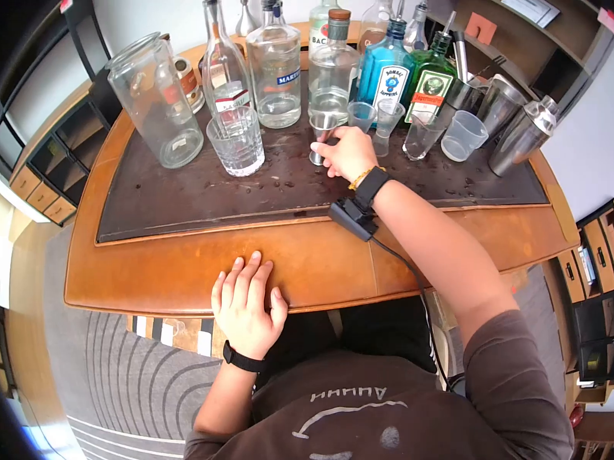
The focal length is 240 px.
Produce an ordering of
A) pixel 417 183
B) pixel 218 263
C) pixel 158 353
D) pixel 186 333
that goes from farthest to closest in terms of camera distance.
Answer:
pixel 158 353, pixel 186 333, pixel 417 183, pixel 218 263

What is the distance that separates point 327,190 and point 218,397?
36.9 cm

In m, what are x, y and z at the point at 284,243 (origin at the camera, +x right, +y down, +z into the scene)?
(-0.033, 0.019, 0.340)

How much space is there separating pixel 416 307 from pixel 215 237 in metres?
0.43

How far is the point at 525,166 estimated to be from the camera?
16.39 inches

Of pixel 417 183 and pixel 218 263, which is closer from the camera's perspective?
pixel 218 263

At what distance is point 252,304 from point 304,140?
31.4cm

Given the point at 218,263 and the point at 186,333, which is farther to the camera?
the point at 186,333

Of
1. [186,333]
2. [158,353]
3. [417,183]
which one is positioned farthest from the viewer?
[158,353]

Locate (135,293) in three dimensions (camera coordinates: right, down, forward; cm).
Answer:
(-29.7, 10.4, 31.6)

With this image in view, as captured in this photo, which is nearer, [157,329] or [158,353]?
[157,329]

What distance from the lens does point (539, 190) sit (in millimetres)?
380

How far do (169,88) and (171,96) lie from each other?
0.02 meters

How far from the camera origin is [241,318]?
273mm

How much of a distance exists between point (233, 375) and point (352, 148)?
0.35 m

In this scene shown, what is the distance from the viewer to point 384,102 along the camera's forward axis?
37.4 centimetres

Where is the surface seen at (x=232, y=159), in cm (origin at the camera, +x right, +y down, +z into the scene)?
(-12.1, -11.3, 35.3)

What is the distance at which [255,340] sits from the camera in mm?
278

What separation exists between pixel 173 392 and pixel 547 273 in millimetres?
2345

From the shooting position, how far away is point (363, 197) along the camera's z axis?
0.28m

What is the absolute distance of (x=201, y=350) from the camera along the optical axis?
0.69m

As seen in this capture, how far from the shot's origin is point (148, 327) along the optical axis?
739 millimetres

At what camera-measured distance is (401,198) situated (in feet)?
0.86
